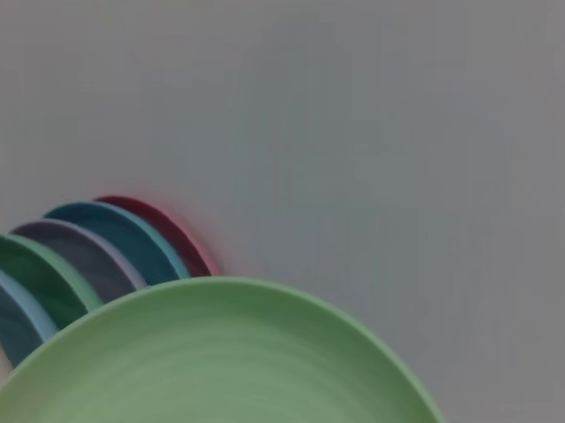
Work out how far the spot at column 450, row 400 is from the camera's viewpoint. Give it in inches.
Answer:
The spot at column 450, row 400 sits about 16.9 inches away.
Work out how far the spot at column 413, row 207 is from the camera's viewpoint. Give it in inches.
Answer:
The spot at column 413, row 207 sits about 16.2 inches away.
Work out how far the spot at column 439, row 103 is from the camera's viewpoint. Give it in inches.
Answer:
The spot at column 439, row 103 sits about 15.3 inches away.
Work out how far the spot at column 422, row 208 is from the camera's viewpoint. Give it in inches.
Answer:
The spot at column 422, row 208 sits about 16.1 inches away.
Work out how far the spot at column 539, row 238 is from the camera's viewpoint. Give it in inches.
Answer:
The spot at column 539, row 238 sits about 15.1 inches away.
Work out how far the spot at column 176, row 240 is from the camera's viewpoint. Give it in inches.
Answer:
The spot at column 176, row 240 sits about 18.5 inches away.
